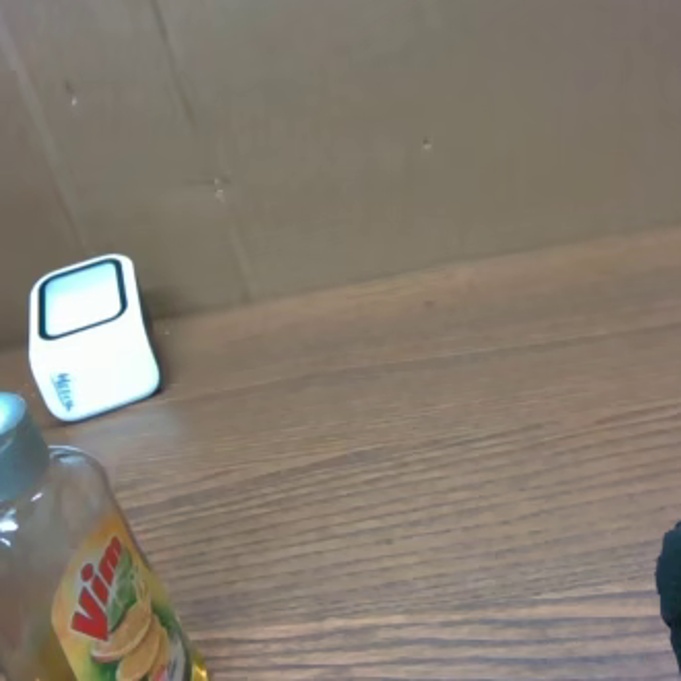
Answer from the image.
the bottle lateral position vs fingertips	8.6 centimetres to the left
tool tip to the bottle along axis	8.5 centimetres
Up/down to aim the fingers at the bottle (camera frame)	Down
